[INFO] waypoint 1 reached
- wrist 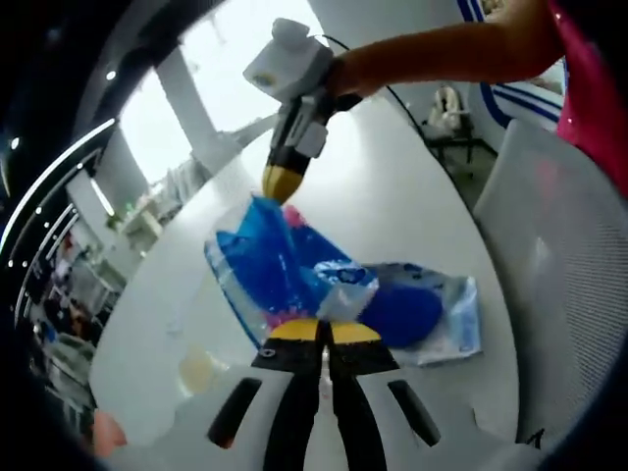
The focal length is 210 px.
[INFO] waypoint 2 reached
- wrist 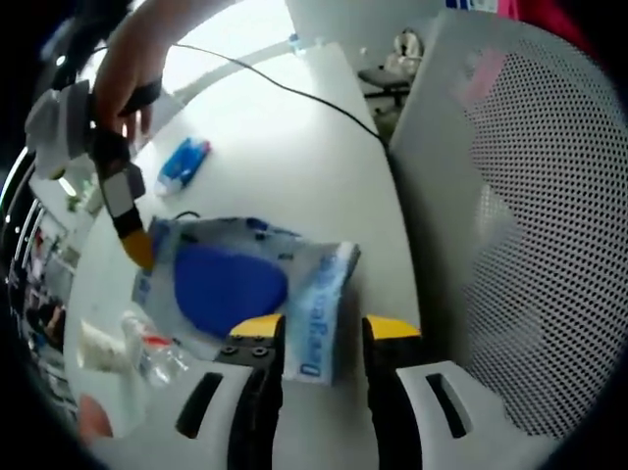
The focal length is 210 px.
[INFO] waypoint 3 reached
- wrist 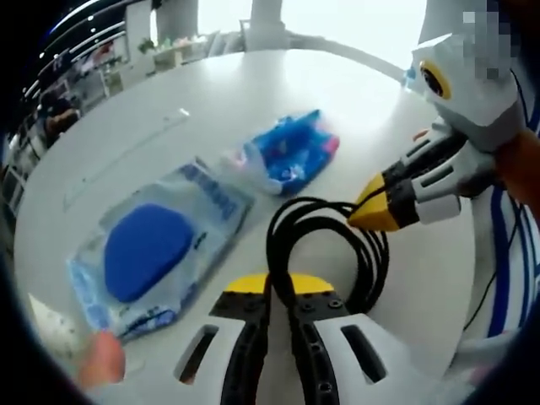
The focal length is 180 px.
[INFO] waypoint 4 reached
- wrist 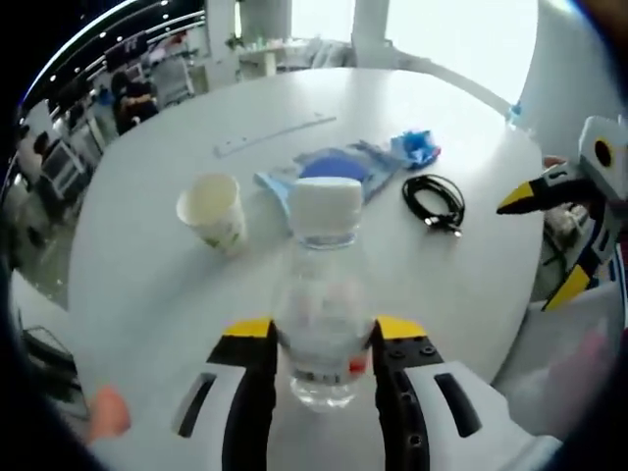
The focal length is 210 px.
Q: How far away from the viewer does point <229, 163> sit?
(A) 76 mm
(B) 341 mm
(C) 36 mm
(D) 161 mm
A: (B) 341 mm
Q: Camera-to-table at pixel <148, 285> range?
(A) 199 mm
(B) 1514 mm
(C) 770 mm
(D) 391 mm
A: (A) 199 mm
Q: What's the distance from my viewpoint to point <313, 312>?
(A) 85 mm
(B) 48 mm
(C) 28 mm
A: (A) 85 mm
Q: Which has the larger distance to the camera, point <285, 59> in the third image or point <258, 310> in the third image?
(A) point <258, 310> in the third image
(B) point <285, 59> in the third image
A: (B) point <285, 59> in the third image
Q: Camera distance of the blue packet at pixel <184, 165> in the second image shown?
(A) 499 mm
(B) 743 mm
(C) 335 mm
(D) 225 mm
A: (C) 335 mm
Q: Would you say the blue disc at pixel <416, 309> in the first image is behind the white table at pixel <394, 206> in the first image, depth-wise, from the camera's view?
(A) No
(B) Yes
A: (A) No
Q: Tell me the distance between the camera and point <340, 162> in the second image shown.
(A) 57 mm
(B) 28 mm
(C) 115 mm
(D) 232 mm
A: (D) 232 mm
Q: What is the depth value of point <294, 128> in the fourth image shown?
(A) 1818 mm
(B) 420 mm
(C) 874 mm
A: (B) 420 mm
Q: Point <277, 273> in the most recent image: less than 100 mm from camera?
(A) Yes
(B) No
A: (B) No
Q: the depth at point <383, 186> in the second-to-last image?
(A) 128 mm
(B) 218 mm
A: (A) 128 mm
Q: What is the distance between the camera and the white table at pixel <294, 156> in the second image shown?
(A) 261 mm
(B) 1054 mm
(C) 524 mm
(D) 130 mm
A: (A) 261 mm
